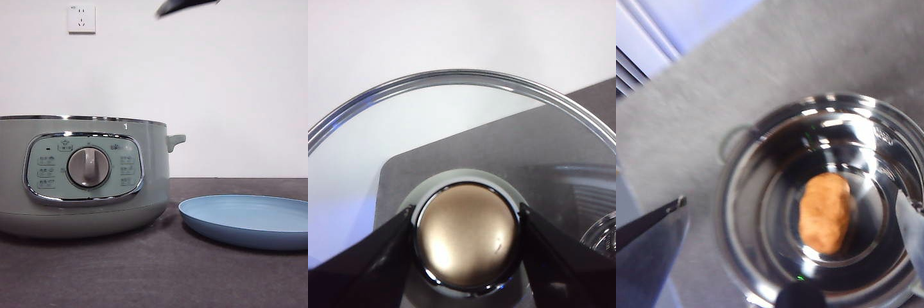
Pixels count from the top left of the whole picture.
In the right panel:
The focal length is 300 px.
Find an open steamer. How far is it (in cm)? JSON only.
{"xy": [770, 155], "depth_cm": 38.7}
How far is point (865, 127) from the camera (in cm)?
35.3
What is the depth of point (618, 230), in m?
0.096
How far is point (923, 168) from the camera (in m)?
0.294
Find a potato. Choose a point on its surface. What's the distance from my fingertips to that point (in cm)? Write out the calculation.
Where the fingertips would meet: at (794, 205), depth ≈ 13.4 cm
Potato: at (824, 212), depth ≈ 32.5 cm
Ahead = object depth - fingertip depth = 32.5 - 13.4 = 19.1 cm
Right of the fingertips ≈ 3.2 cm
Down from the fingertips ≈ 4.5 cm
Straight-line distance = sqrt(ahead^2 + right^2 + down^2) = sqrt(19.1^2 + 3.2^2 + 4.5^2) = 19.9 cm
